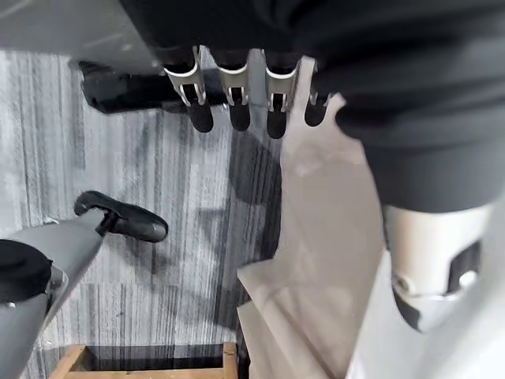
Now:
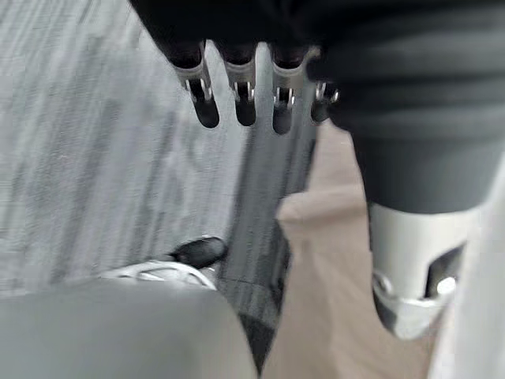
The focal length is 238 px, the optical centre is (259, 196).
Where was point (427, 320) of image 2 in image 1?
on the gripper
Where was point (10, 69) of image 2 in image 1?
out of view
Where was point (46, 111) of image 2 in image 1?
out of view
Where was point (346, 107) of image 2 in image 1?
on the gripper
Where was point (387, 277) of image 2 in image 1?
on the gripper
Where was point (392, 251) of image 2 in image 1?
on the gripper
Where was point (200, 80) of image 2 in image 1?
on the gripper
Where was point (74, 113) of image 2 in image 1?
out of view
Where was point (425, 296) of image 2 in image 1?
on the gripper
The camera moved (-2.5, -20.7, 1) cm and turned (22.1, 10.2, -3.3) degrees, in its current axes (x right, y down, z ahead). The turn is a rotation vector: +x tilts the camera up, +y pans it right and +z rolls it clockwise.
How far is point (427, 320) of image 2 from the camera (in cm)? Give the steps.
Match in image 1: it moves with the camera, so can't triangulate
Estimated depth: about 7.6 cm
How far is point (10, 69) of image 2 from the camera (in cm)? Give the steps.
Match in image 1: out of view, so can't triangulate
Estimated depth: about 47.2 cm
